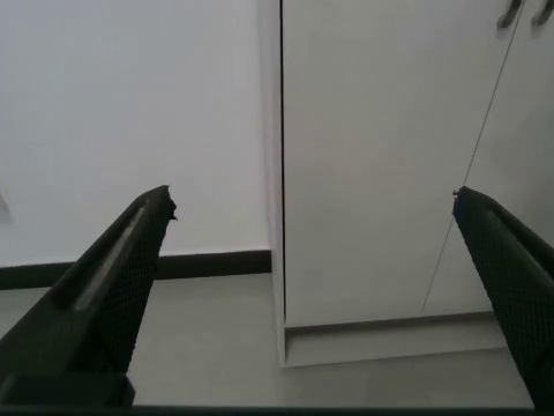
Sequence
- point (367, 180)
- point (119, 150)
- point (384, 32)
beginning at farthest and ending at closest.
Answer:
point (119, 150) → point (367, 180) → point (384, 32)

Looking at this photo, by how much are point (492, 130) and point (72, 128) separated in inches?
22.26

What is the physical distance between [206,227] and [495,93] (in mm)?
495

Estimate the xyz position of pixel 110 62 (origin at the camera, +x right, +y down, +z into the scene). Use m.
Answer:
(-0.233, -0.203, 0.527)

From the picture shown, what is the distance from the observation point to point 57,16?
19.38 inches

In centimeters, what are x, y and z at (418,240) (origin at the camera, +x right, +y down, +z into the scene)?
(17.7, 4.1, 46.7)

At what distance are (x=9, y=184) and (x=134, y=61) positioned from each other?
11.63 inches

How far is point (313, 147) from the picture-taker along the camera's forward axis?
0.371m

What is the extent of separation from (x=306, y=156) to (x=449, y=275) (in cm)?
29.2

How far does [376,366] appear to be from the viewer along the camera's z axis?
62.9 cm

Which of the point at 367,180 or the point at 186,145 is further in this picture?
the point at 186,145

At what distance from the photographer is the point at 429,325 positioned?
26.41 inches

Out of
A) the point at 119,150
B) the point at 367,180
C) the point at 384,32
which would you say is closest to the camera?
the point at 384,32

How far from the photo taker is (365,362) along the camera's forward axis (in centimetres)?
63.2

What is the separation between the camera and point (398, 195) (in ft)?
1.376

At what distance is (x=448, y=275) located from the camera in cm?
51.5

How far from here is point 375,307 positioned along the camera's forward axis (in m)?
0.539

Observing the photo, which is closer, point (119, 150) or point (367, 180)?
point (367, 180)

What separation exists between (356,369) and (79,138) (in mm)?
578

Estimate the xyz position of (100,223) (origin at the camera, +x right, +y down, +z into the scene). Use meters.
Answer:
(-0.308, 0.027, 0.658)

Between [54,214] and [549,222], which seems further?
[54,214]

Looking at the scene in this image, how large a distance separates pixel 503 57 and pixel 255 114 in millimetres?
342

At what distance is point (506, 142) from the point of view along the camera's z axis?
39.2 cm
